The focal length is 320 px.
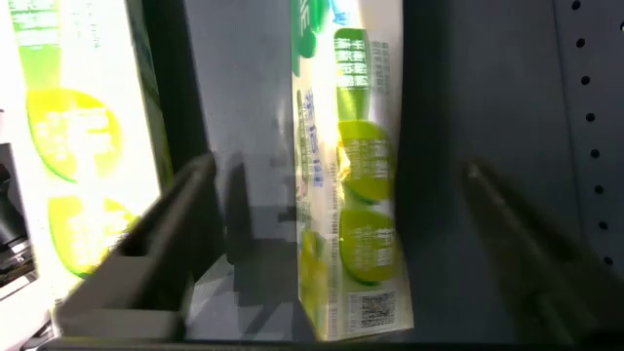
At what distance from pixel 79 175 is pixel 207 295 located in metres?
0.085

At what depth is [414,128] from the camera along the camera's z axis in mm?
198

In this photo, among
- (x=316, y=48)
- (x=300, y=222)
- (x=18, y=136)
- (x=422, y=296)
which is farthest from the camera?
(x=422, y=296)

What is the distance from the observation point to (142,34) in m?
0.129

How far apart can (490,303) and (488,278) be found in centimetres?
1.7

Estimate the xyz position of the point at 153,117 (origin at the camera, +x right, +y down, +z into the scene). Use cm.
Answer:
(-5.9, -2.3, 12.1)

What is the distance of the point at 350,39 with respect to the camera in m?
0.122

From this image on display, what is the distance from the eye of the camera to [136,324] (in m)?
0.063

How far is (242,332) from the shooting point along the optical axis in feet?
0.530

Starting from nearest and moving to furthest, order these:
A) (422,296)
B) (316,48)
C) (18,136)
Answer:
(18,136) → (316,48) → (422,296)

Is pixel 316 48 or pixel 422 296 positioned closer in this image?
pixel 316 48

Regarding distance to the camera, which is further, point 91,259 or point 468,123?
point 468,123

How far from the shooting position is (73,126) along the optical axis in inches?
3.87

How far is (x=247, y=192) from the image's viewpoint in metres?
0.164

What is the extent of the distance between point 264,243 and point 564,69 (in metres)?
0.238

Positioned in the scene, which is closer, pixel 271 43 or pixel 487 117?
pixel 271 43

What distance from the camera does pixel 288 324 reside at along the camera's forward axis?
0.168 m

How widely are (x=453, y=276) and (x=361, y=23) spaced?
16.0 centimetres

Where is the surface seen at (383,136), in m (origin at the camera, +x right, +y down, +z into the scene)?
(0.029, -0.016, 0.124)

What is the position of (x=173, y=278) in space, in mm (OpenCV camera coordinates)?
(-37, 28, 88)

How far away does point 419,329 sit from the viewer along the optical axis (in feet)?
0.633

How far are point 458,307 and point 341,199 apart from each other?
13.9 centimetres

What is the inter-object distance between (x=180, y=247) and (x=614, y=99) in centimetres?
26.7
